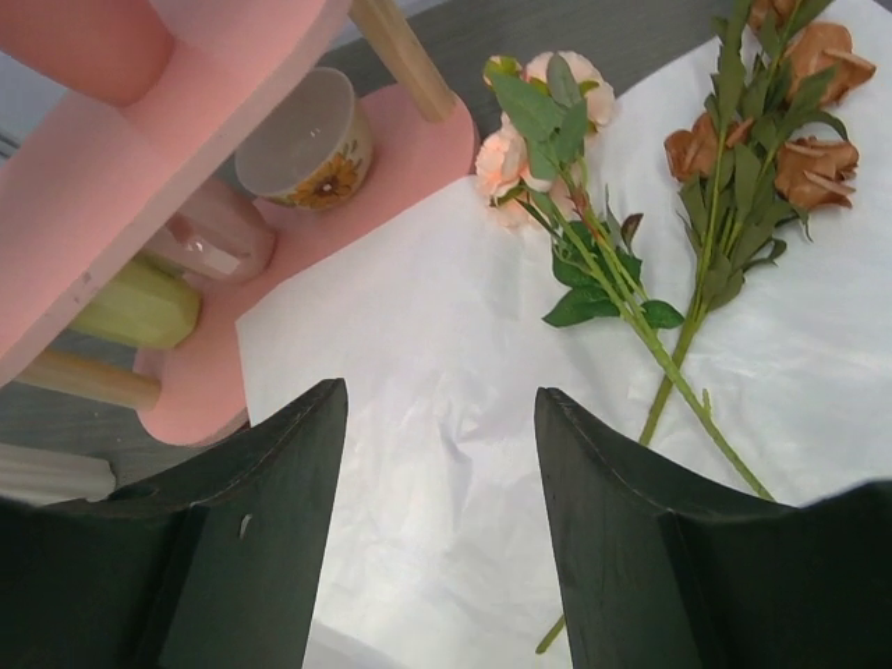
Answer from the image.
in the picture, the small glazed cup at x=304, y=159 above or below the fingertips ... above
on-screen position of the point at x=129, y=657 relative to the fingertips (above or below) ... below
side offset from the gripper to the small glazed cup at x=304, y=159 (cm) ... left 10.7
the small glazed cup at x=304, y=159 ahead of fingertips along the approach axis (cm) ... 28.2
